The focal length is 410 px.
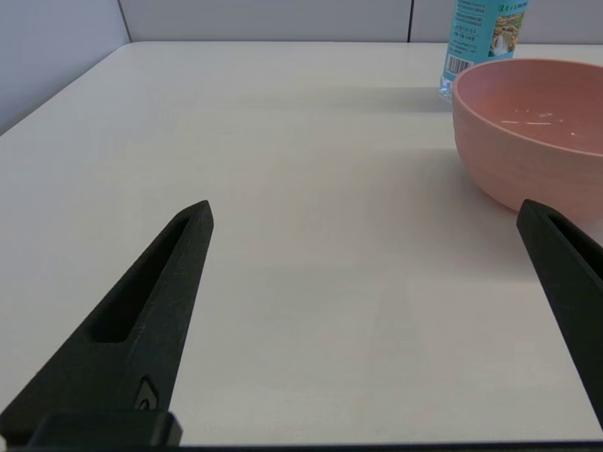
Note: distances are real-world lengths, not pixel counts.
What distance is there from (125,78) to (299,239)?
368mm

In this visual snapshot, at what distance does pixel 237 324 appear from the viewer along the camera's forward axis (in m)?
0.217

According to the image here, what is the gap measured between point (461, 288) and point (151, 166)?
26.0 cm

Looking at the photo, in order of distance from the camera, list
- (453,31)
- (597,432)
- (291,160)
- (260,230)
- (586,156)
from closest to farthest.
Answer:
(597,432) < (586,156) < (260,230) < (291,160) < (453,31)

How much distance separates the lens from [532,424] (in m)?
0.163

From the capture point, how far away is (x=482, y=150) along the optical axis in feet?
0.759

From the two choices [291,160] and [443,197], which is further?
[291,160]

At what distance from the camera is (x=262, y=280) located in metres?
0.240

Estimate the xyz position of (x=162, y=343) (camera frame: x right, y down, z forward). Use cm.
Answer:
(-2.8, 2.4, 8.4)

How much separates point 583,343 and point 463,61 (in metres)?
0.362

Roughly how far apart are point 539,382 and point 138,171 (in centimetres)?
31.5

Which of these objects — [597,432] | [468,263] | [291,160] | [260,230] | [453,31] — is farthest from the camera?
[453,31]

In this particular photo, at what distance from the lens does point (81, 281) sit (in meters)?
0.250

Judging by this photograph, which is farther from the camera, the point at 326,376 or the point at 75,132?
the point at 75,132

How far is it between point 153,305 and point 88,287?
0.623ft

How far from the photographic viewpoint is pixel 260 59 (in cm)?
53.9

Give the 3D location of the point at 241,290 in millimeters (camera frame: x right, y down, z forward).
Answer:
(-34, 37, 235)

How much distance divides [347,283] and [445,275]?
5.9cm

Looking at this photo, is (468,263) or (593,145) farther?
(593,145)

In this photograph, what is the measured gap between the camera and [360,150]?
0.347 meters

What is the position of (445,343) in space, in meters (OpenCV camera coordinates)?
(0.072, 0.060, 0.197)

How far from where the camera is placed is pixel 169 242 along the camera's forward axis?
0.336 feet

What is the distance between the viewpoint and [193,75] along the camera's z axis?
0.501 metres
